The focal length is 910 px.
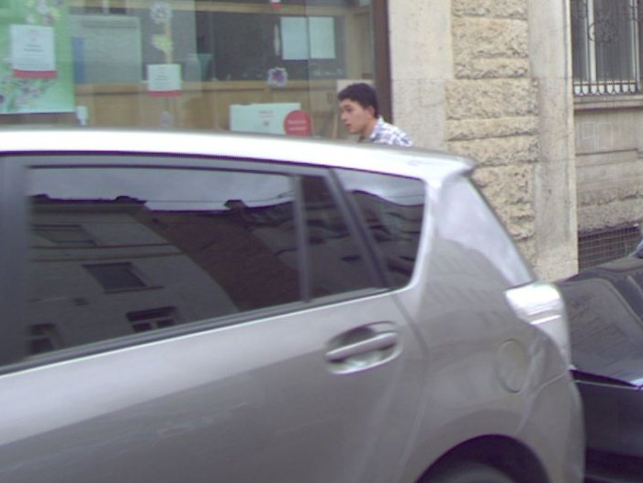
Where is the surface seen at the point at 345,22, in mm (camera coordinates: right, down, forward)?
(186, -1579, 6812)

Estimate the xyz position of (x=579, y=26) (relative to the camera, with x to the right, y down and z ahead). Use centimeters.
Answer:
(235, -187, 795)

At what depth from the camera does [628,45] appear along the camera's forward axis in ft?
28.7

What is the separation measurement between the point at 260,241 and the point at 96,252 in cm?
73

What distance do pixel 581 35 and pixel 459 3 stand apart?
6.33 feet

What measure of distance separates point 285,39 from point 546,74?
89.8 inches

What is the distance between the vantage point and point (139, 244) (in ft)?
10.8

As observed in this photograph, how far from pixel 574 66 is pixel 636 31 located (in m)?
1.04

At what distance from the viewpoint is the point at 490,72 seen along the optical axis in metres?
7.08

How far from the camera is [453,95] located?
690 centimetres

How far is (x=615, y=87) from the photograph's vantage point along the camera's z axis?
8366mm

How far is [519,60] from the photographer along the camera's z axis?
7.22 metres

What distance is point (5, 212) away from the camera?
6.79 ft

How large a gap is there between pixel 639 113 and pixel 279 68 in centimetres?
400

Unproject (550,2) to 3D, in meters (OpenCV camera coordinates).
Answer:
(1.94, -1.94, 7.40)

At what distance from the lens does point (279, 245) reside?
394 centimetres

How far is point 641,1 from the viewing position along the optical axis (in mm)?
8458

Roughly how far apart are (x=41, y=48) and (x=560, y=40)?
163 inches
